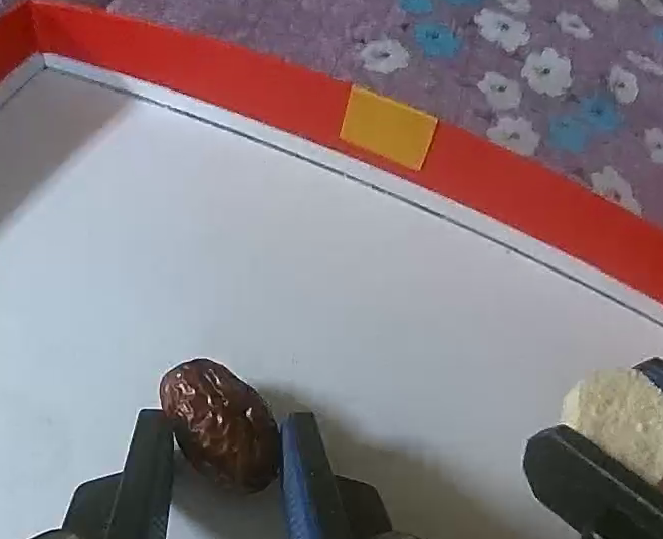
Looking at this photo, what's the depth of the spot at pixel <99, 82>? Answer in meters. 0.183 meters.
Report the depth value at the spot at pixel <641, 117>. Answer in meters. 0.229 meters.
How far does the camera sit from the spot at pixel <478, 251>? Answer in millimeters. 172 millimeters.
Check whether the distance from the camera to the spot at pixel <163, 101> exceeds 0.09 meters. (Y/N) Y.
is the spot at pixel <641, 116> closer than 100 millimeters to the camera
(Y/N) N.
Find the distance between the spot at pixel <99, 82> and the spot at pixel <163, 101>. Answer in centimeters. 2.4 centimeters.
